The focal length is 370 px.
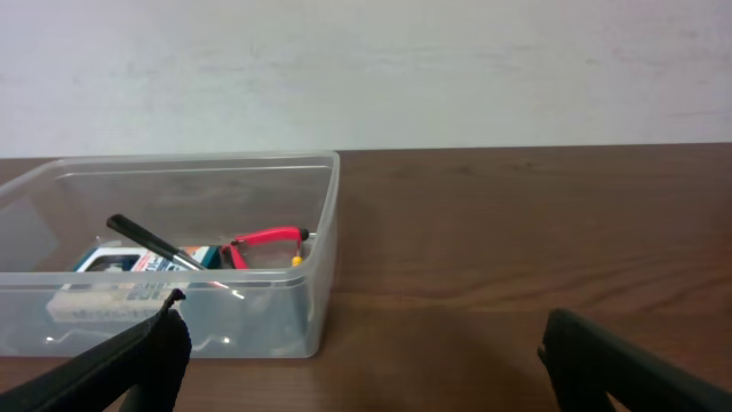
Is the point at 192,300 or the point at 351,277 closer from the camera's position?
the point at 192,300

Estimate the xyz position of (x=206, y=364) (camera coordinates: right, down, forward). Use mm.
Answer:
(-120, 123, 284)

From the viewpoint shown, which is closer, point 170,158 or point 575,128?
point 170,158

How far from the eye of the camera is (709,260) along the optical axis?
0.350 m

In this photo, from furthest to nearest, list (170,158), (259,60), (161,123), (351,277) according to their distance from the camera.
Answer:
(161,123) → (259,60) → (170,158) → (351,277)

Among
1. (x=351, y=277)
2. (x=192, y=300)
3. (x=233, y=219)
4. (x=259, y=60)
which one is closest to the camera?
(x=192, y=300)

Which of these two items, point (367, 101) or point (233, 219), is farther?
point (367, 101)

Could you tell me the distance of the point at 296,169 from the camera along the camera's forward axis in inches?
14.99

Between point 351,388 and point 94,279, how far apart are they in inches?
7.53

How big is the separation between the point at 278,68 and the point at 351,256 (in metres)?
0.339

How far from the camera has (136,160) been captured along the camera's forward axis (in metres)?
0.388

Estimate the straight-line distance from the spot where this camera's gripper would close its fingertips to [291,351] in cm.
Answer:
20.8

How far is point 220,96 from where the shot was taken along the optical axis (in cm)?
59.4

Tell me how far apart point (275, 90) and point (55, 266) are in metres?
0.364

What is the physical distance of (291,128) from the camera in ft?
2.019

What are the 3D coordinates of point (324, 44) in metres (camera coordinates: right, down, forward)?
(-0.056, -0.235, 0.542)

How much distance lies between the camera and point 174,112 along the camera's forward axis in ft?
2.014

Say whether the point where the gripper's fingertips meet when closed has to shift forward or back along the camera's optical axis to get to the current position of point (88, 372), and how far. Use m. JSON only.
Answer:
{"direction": "back", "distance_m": 0.031}

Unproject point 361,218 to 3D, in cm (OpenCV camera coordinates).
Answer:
(-0.1, 1.6, 44.7)

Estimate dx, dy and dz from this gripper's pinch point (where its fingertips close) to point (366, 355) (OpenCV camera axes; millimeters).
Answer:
(3, 81, 189)

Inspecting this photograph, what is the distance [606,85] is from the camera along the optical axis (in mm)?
543

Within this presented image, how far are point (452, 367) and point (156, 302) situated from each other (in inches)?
8.45

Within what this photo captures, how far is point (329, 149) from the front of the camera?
24.80 inches

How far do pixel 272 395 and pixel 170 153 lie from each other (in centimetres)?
53.4

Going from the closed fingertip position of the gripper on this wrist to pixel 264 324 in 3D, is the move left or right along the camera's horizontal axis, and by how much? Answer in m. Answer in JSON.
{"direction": "left", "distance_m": 0.069}

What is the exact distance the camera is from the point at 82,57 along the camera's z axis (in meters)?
0.577

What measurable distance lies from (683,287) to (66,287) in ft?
1.609
